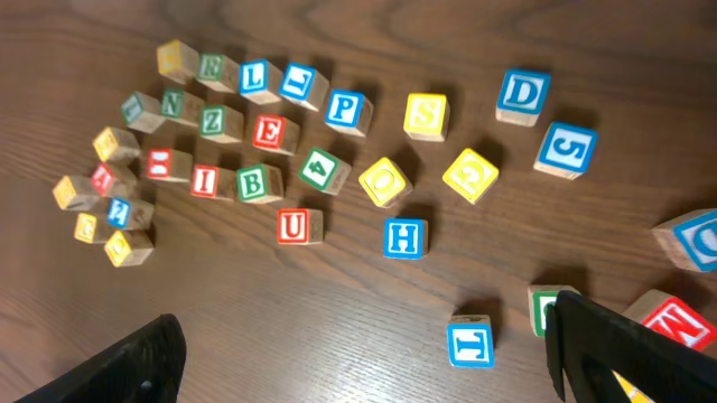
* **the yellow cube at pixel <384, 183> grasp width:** 3.2 cm
